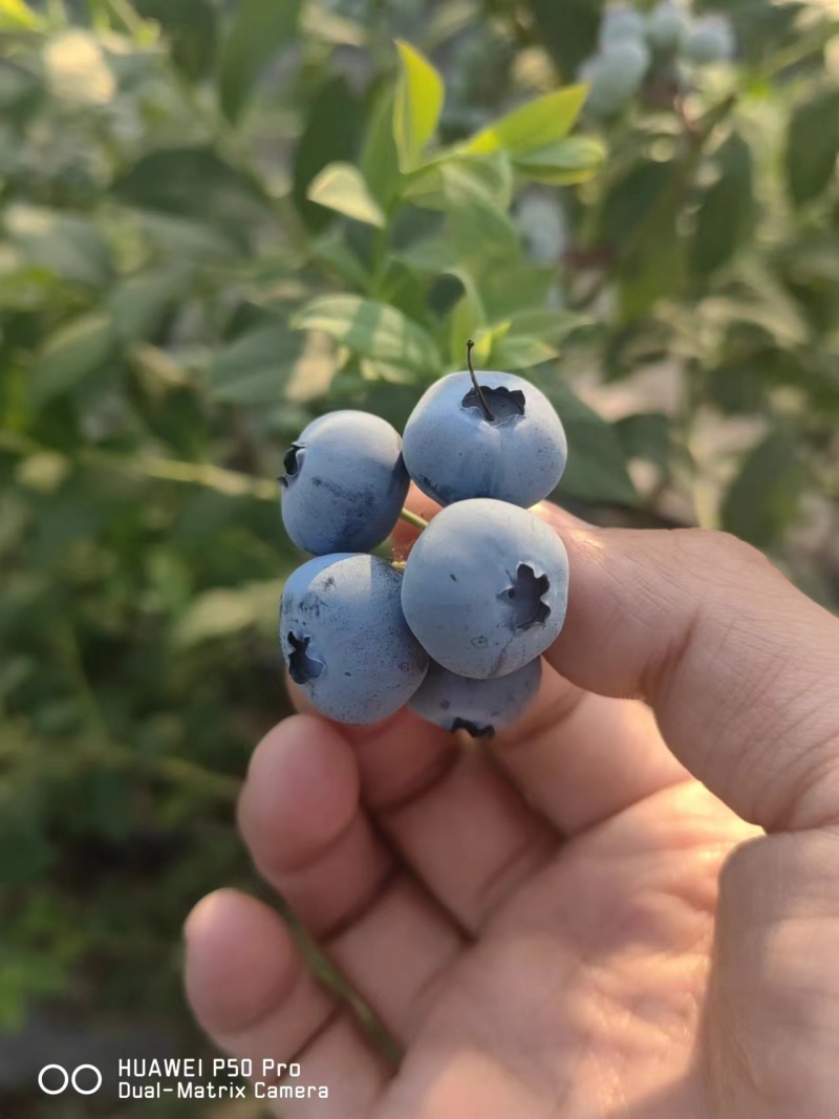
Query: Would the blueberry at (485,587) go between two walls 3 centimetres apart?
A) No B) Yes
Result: B
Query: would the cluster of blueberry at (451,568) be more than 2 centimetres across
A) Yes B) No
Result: A
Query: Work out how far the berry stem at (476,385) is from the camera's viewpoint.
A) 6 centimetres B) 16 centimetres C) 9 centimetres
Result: B
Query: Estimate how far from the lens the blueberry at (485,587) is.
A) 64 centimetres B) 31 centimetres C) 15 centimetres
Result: C
